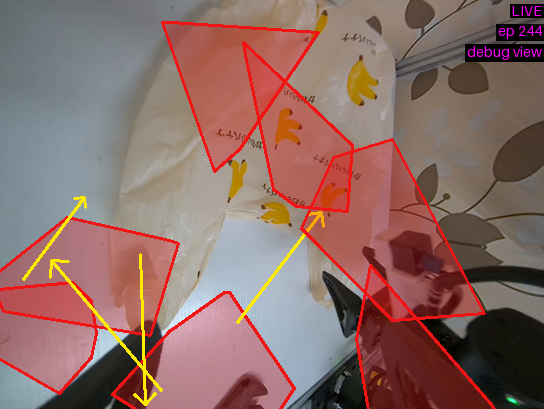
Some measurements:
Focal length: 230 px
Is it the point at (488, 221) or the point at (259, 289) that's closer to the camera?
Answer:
point at (259, 289)
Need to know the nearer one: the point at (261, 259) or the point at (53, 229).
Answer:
point at (53, 229)
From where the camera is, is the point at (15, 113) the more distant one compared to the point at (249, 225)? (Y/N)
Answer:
N
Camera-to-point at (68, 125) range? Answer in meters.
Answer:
0.200
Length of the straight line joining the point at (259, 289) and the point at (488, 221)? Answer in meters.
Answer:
0.602
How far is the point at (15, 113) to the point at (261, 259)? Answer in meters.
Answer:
0.296
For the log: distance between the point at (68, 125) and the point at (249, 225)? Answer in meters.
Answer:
0.220
